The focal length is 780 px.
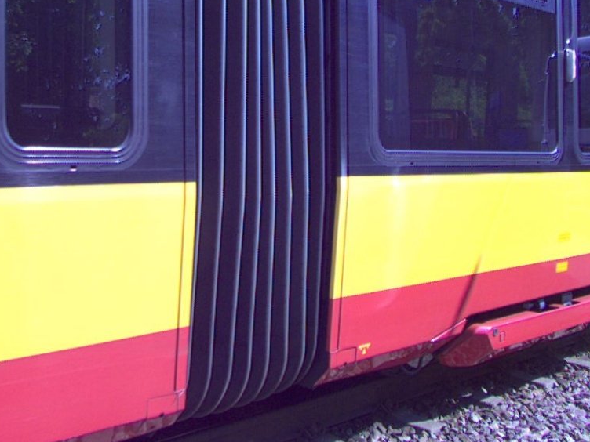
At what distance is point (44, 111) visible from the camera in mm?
2367

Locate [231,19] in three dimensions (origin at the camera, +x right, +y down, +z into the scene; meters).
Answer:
(-0.24, -0.73, 2.86)

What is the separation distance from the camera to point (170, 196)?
8.85 feet

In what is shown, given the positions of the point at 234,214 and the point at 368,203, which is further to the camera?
the point at 368,203

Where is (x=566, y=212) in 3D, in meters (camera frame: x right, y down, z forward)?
(1.61, -0.06, 4.94)

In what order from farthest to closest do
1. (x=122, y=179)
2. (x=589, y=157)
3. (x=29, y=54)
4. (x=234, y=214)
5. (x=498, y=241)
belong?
(x=589, y=157), (x=498, y=241), (x=234, y=214), (x=122, y=179), (x=29, y=54)

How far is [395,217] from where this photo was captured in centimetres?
366

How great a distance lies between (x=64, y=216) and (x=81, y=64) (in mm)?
548

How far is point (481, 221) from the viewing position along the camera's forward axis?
4.20m

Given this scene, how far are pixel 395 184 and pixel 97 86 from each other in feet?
5.40

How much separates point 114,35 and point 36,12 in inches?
11.0

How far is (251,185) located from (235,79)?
15.5 inches

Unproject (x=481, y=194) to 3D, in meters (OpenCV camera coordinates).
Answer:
(0.95, -0.14, 4.20)

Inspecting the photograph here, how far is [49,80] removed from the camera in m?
2.46

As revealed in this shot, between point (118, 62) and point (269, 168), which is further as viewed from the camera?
point (269, 168)

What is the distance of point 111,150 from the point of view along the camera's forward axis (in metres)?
2.73

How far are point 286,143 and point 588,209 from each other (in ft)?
8.91

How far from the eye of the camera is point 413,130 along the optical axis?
12.2ft

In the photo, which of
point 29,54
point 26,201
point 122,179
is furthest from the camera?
point 122,179

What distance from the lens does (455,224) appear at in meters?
4.04

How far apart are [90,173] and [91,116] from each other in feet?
0.70

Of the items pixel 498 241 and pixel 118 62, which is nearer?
pixel 118 62

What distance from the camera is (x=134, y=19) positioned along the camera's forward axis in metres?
2.68
